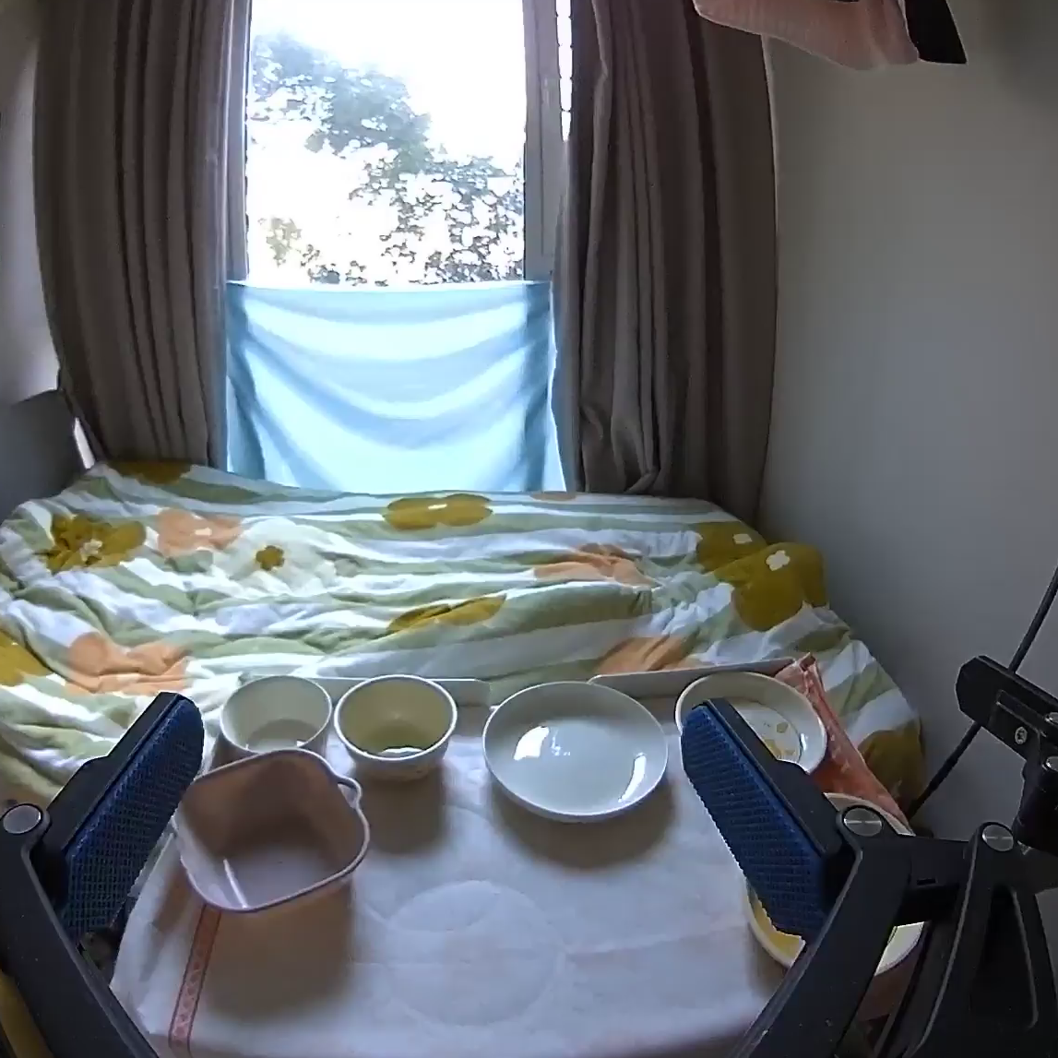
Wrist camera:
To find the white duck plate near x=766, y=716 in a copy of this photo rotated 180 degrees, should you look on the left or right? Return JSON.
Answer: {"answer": "left"}
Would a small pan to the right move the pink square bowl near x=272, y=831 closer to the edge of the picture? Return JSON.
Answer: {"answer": "yes"}
